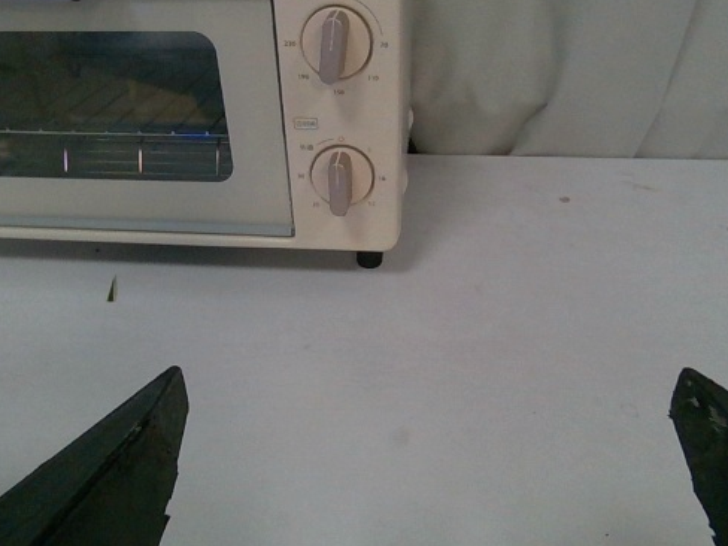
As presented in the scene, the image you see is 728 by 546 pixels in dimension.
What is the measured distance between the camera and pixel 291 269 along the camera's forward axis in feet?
1.32

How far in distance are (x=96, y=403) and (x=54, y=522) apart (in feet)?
0.85

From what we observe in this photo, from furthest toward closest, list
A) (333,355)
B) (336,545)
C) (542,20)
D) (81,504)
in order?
(542,20)
(333,355)
(336,545)
(81,504)

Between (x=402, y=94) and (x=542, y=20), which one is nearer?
(x=402, y=94)

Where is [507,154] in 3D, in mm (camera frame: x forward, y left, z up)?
(571, -140, 115)

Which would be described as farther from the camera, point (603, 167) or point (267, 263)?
point (603, 167)

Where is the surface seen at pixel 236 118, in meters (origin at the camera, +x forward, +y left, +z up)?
(0.328, 0.071, 0.086)

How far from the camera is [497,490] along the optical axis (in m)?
0.26

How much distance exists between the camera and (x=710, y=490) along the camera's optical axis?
9.0cm

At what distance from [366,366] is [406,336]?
3.5cm

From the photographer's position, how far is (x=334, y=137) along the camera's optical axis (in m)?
0.33

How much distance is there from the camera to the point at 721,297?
0.38 metres

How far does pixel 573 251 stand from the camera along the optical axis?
0.42 metres

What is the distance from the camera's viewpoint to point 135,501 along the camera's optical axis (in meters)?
0.08

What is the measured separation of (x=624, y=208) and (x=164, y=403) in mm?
463

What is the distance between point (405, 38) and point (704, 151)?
0.39m

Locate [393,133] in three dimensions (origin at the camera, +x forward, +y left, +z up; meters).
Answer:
(0.321, -0.016, 0.076)

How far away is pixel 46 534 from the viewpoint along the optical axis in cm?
6.5

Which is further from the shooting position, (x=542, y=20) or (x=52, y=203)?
(x=542, y=20)

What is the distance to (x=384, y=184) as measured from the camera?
340 millimetres

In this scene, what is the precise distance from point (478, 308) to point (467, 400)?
0.262 ft

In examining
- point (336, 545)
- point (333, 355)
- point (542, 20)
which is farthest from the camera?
point (542, 20)

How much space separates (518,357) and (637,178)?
284 mm
